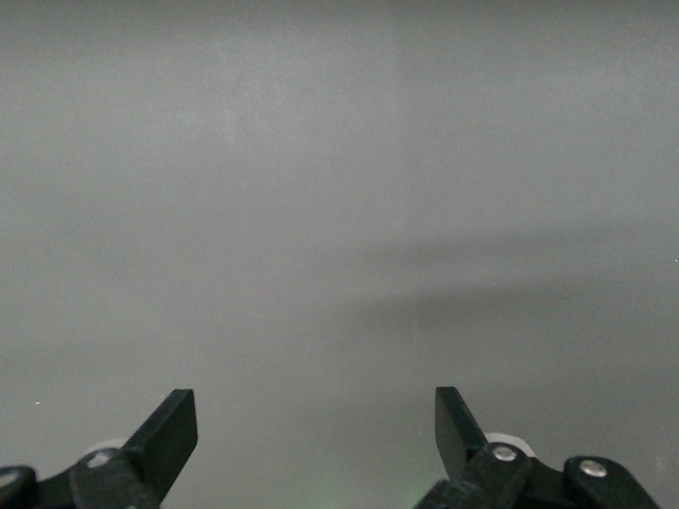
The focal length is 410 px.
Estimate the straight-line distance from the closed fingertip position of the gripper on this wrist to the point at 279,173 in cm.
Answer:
40.5

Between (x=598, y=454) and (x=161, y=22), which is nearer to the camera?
(x=161, y=22)

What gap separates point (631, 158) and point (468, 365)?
344 mm

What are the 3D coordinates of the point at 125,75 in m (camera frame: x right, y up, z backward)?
(-0.265, 0.224, -0.498)

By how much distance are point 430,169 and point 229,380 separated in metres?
0.407

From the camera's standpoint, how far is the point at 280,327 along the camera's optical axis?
0.575m

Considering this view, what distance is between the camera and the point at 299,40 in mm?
487

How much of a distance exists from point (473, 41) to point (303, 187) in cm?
26.8

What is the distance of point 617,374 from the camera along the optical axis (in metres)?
0.589

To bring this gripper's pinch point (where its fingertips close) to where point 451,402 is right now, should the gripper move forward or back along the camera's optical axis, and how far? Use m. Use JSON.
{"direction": "back", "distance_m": 0.029}

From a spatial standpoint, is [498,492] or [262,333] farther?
[262,333]

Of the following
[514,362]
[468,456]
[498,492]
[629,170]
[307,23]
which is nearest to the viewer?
[498,492]

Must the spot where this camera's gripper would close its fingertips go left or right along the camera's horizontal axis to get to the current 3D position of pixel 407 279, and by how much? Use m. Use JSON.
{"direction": "right", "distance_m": 0.098}

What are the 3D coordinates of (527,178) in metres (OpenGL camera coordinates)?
(0.237, 0.103, -0.524)

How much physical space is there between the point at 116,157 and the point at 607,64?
618 mm

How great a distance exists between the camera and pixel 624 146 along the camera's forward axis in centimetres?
51.4

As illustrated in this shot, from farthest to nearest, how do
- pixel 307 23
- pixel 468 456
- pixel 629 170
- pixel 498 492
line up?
pixel 629 170, pixel 307 23, pixel 468 456, pixel 498 492

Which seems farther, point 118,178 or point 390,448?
point 390,448

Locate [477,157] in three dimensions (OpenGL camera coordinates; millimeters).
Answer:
(171, 129, -518)

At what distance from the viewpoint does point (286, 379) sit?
0.595 meters

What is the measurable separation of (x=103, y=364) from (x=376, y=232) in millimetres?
436

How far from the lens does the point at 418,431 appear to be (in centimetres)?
61.4

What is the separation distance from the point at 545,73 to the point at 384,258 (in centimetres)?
29.9

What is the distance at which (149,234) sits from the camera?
54.5cm

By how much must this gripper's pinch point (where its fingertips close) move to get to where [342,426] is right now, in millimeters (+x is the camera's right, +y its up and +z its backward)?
(9, -189, -449)

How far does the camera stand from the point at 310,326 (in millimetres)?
575

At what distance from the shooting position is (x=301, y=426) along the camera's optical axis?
2.012 feet
